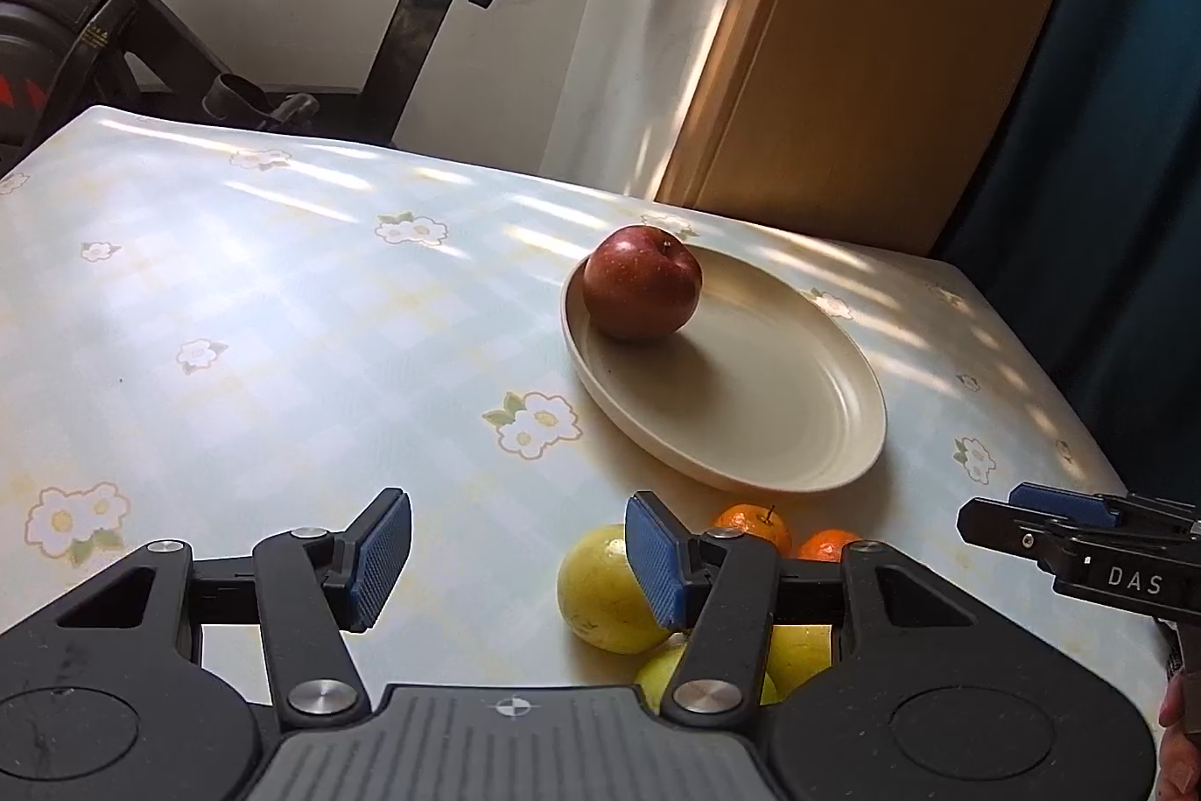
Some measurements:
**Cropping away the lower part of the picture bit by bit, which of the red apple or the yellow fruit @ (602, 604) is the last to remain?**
The red apple.

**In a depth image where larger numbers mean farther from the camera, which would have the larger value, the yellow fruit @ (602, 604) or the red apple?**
The red apple.

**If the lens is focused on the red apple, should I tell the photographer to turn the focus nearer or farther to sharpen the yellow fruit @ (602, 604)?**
Nearer.

